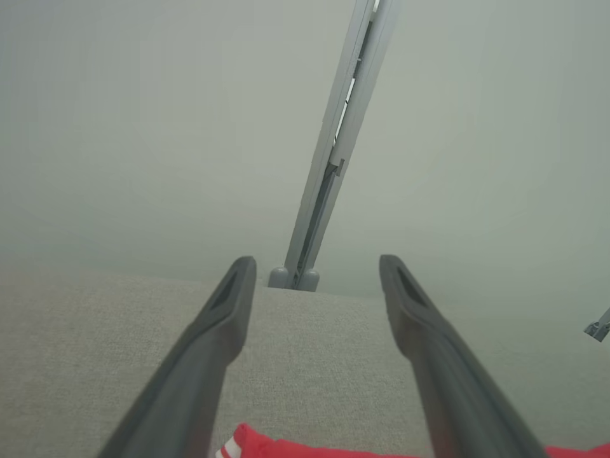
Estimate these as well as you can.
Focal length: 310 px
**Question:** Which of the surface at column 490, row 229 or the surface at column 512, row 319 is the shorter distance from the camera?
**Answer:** The surface at column 512, row 319

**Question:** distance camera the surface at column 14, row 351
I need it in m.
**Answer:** 0.245 m

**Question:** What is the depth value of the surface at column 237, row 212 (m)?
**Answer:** 0.648 m

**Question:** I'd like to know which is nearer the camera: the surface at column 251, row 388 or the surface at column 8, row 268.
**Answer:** The surface at column 251, row 388

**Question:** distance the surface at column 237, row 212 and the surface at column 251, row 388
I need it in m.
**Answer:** 0.433 m

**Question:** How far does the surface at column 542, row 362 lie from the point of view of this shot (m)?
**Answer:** 0.402 m

